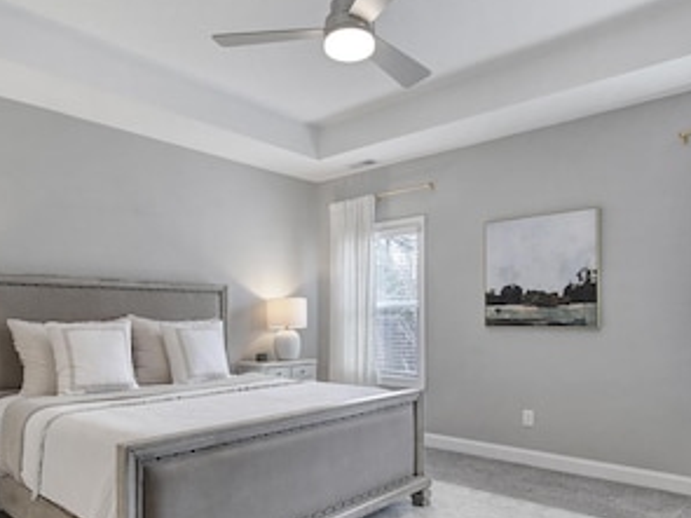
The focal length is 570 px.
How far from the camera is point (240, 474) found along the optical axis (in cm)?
227

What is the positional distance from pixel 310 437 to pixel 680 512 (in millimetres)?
2383

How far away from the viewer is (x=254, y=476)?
7.63 ft

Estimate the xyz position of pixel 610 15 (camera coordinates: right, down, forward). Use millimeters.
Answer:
(1540, -1386, 3610)

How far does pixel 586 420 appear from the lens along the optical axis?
4.15 m

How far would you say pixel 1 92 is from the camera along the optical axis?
12.3 feet

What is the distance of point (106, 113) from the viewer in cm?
415

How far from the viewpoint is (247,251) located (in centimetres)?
534

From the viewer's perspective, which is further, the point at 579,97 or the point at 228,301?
the point at 228,301

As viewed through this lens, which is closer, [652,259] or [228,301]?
[652,259]

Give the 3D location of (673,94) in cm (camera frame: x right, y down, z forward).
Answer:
(217, -104, 403)

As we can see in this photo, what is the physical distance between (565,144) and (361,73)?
1.63 m

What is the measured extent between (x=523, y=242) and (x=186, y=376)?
2813 mm

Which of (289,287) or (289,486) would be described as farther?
(289,287)

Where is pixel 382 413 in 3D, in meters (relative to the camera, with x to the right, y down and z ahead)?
(0.21, 0.90, 3.15)

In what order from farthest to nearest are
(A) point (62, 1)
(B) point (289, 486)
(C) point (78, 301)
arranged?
(C) point (78, 301), (A) point (62, 1), (B) point (289, 486)

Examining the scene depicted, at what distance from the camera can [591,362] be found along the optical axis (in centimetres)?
420

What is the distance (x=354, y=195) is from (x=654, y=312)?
9.66ft

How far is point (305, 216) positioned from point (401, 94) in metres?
1.78

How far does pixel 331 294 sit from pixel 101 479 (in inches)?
155

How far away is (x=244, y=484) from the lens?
2286 millimetres

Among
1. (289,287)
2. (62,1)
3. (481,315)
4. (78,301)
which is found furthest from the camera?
(289,287)

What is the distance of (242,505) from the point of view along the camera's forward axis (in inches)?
89.4
